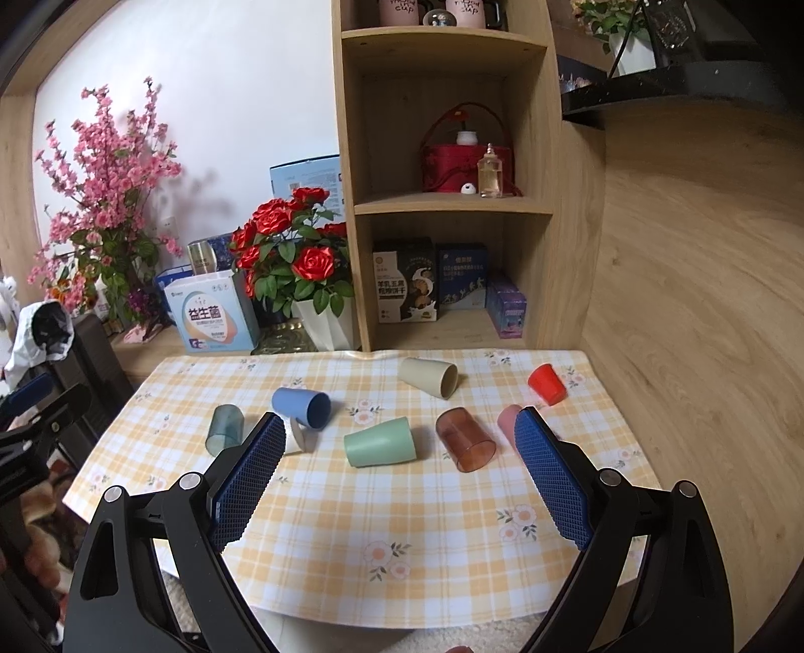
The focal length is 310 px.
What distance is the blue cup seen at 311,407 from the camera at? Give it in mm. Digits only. 539
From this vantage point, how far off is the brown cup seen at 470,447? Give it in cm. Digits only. 41.7
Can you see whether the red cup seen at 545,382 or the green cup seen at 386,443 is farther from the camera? red cup
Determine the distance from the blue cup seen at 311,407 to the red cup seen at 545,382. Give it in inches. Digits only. 17.8
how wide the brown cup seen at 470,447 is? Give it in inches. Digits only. 2.5
